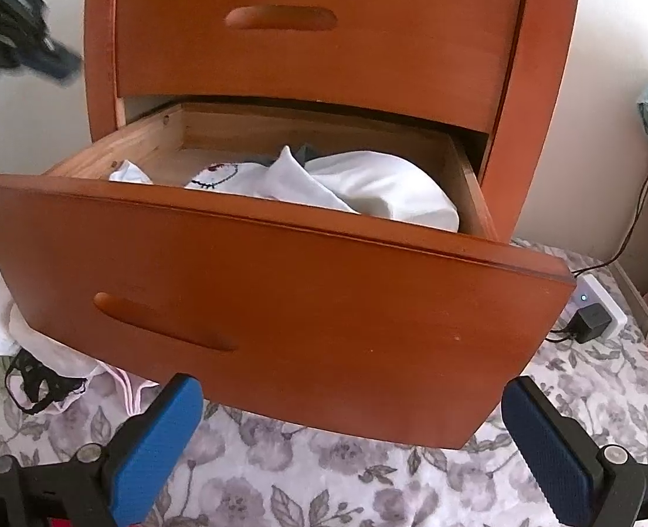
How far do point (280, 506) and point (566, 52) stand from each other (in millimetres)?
454

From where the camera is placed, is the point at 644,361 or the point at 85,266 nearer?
the point at 85,266

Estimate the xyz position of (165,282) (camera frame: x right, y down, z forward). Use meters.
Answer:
(-0.077, 0.009, 0.162)

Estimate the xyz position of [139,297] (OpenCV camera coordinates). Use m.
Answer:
(-0.099, 0.017, 0.174)

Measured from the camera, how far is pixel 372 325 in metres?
0.149

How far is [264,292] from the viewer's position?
0.151 meters

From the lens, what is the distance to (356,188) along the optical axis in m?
0.251

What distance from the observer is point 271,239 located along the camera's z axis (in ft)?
0.445

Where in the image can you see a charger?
(591, 320)

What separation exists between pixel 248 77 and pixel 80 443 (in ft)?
1.305

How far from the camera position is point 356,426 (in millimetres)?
199

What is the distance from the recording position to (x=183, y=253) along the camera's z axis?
150 mm

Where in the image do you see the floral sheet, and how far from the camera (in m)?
(342, 502), 0.272 m

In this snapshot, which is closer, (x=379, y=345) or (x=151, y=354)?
(x=379, y=345)

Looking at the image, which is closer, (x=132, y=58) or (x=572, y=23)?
(x=572, y=23)

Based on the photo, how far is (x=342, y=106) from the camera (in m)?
0.396

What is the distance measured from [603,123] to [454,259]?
25.55 inches

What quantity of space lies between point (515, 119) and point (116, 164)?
0.385m

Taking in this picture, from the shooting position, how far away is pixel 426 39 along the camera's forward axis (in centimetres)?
23.5
